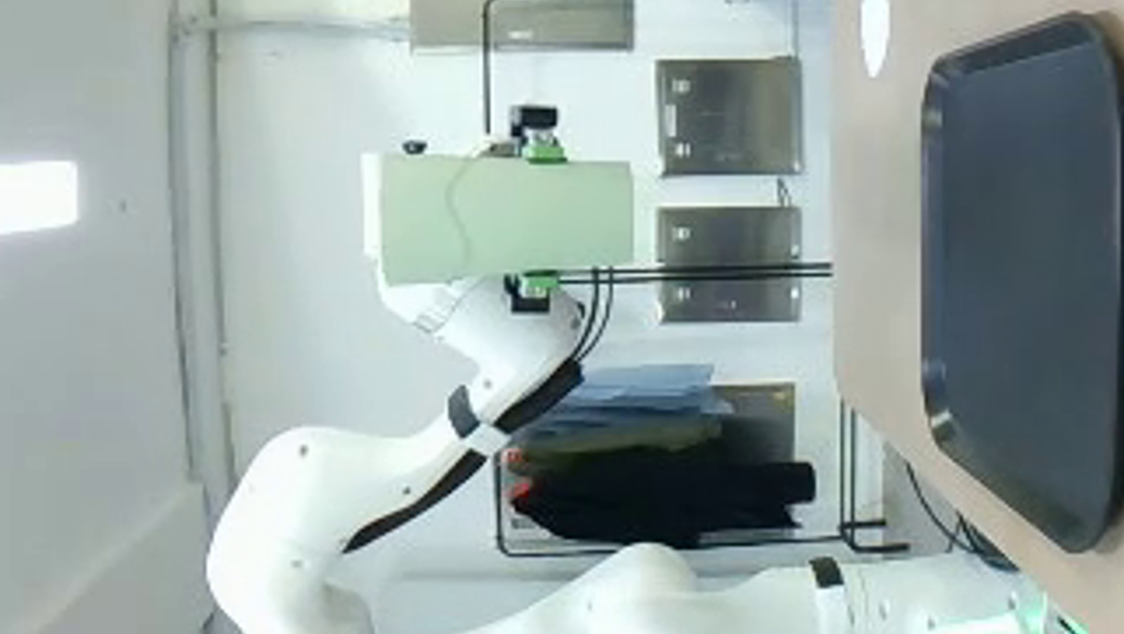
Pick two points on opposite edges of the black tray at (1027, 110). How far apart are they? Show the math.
Real size ~ 26.4 cm
Opposite edges: (1029, 29), (1029, 520)
Apparent size = 520 - 29 = 491 px
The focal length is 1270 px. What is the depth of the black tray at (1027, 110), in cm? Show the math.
Depth = focal length * real size / apparent size = 1270 * 26.4 / 491 = 68.3 cm
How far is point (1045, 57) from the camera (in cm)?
63.3
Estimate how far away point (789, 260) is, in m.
4.447
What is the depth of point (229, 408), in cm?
433.9
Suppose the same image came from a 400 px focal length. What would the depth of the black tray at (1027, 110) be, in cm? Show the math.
Depth = focal length * real size / apparent size = 400 * 26.4 / 491 = 21.5 cm
